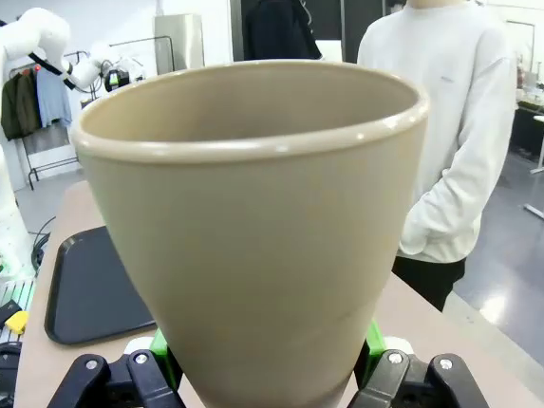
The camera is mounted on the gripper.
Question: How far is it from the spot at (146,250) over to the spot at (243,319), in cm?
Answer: 2.4 cm

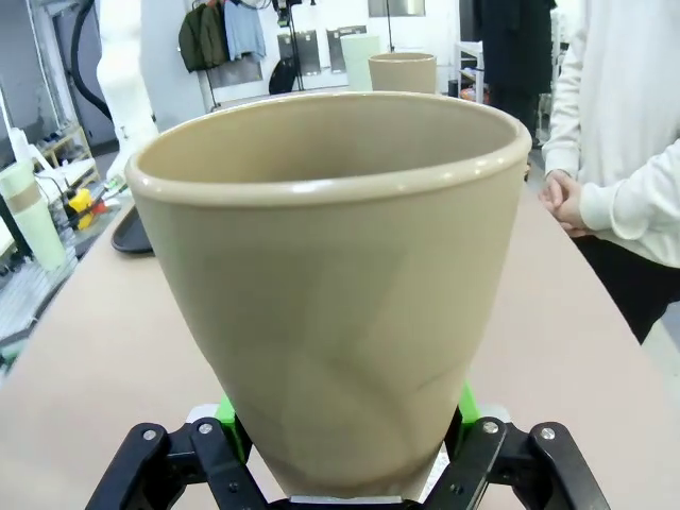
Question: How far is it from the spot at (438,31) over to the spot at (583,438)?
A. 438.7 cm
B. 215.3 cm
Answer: A.

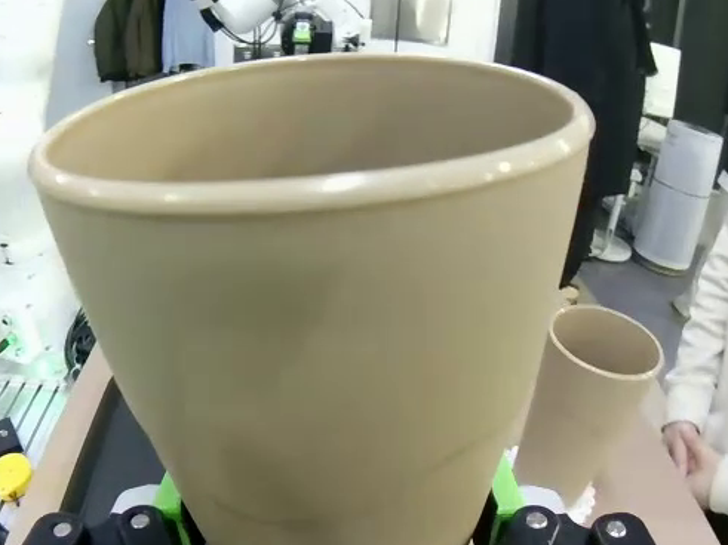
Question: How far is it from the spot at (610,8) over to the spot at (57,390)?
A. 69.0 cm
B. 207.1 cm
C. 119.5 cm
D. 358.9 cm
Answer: B.

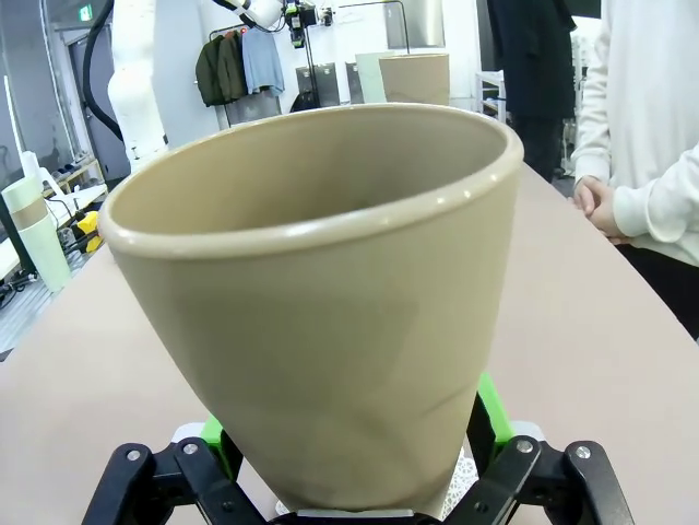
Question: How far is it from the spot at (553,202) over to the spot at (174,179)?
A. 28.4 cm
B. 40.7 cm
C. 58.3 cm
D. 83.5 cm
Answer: B.

